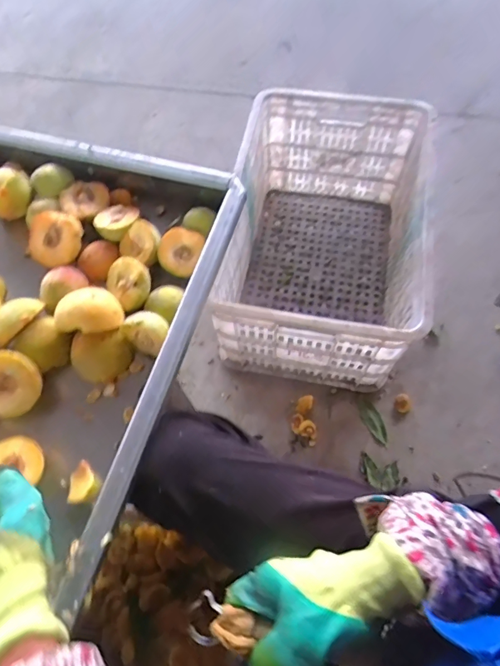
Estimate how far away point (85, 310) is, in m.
0.430
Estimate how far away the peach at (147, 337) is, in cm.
44.6
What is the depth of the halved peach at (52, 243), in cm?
52.4
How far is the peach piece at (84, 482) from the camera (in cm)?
41.3
